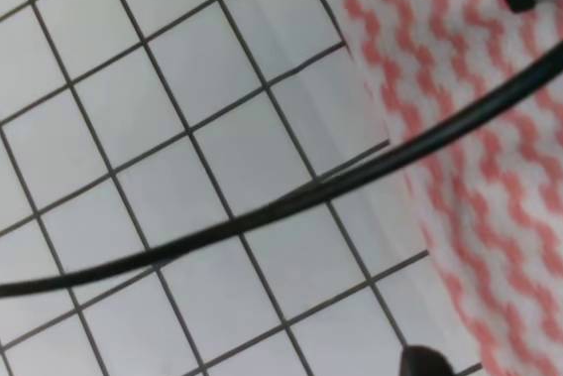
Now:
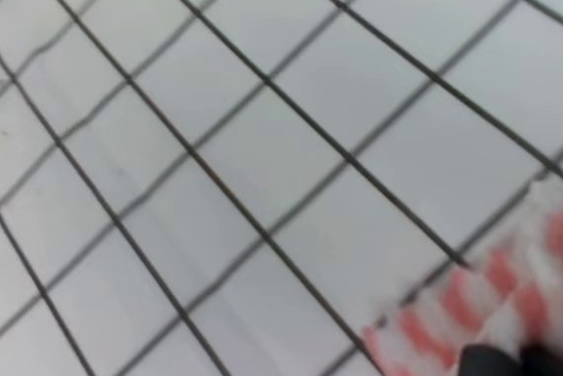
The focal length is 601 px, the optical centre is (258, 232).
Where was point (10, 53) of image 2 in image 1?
out of view
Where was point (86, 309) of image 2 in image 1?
[147, 16]
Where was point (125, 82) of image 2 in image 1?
out of view
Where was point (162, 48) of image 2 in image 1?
out of view
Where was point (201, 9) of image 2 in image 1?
out of view
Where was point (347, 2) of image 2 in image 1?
out of view
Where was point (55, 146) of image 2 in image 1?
out of view
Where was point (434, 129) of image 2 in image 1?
out of view
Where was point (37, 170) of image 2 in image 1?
out of view
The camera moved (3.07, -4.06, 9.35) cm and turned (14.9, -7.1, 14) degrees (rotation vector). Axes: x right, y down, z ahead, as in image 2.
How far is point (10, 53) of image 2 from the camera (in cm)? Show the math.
Same point in image 1: out of view, so can't triangulate
Estimated depth ≈ 24.8 cm
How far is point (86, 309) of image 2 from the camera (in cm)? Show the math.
Same point in image 1: (147, 16)
Lens distortion: small
With the camera's turn undone = (147, 16) rotated by (-14.9, 7.1, -14) degrees = (199, 204)
Parallax in x = 199 − 86 = 113 px
Pixels from centre = 199 − 258 = -59 px
Depth = (focal length × move right − pixels from centre × move ahead) / parallax = (601 × 3.07 − (-59) × 9.35) / 113 = (1845.07 − (-551.65)) / 113 = 2396.72 / 113 = 21.2 cm
